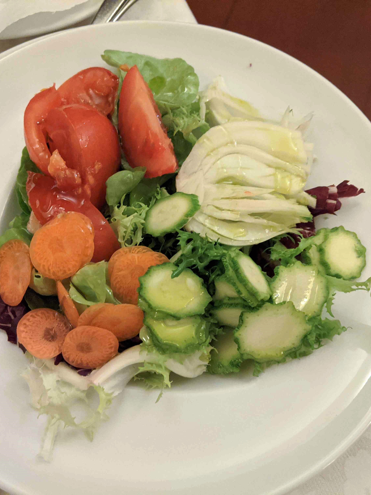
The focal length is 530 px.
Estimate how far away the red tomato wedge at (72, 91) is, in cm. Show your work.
Edges: (30, 157), (115, 75)
Physical size ≈ 7.8 cm
Size in the image = sqrt((115 - 30)^2 + (157 - 75)^2) = 118 px
Depth = focal length * physical size / size in the image = 530 * 7.8 / 118 = 35.0 cm
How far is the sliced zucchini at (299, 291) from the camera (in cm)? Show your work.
Edges: (274, 276), (328, 296)
Physical size ≈ 3.3 cm
Size in the image = sqrt((328 - 274)^2 + (296 - 276)^2) = 58 px
Depth = focal length * physical size / size in the image = 530 * 3.3 / 58 = 30.2 cm
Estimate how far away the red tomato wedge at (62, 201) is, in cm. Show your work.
Edges: (26, 179), (119, 247)
Physical size ≈ 7.1 cm
Size in the image = sqrt((119 - 26)^2 + (247 - 179)^2) = 115 px
Depth = focal length * physical size / size in the image = 530 * 7.1 / 115 = 32.7 cm
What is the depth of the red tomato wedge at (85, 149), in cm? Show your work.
Edges: (41, 124), (104, 201)
Physical size ≈ 6.2 cm
Size in the image = sqrt((104 - 41)^2 + (201 - 124)^2) = 99 px
Depth = focal length * physical size / size in the image = 530 * 6.2 / 99 = 33.2 cm
